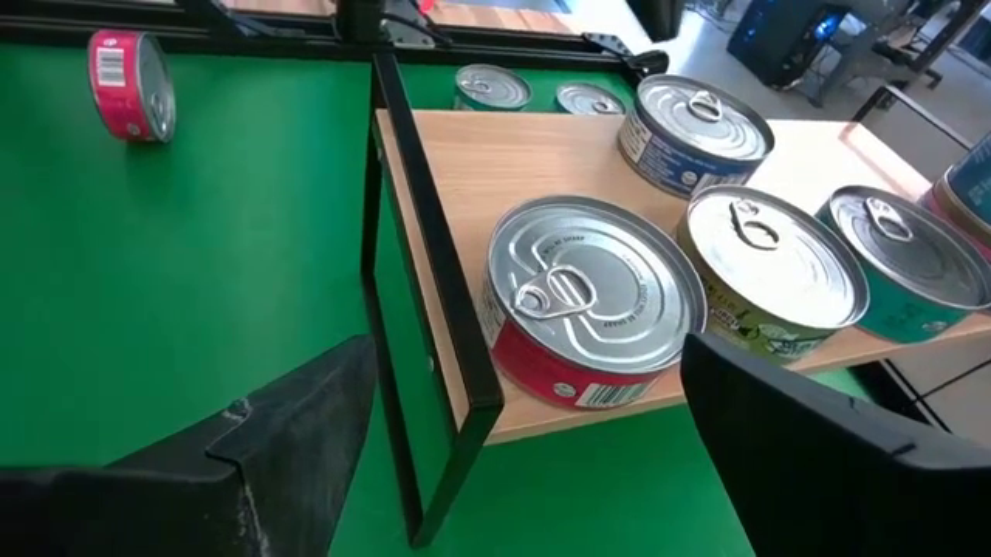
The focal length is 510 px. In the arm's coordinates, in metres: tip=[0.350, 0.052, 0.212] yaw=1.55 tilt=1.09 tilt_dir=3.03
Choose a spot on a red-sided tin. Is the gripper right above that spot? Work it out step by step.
Red-sided tin: at (592, 302)
Where the gripper would land: below the image
Gap right in the image: about 0.033 m
Gap up in the image: about 0.054 m
Image right, in the arm's axes = (cos(yaw), sin(yaw)) = (cos(1.55), sin(1.55)) = (0.021, 1.000)
Image up, in the arm's axes = (-sin(yaw), cos(yaw)) = (-1.000, 0.021)
Move = gap right * image right + gap up * image up = 0.033 * (0.021, 1.000) + 0.054 * (-1.000, 0.021) = (-0.053, 0.034) m
Goal = tip + move = (0.350, 0.052) + (-0.053, 0.034) = (0.297, 0.086) m
Length of the move = sqrt((-0.053)^2 + 0.034^2) = 0.063 m
Lined up (within 0.02 m)? 0.063 >= 0.02, so no
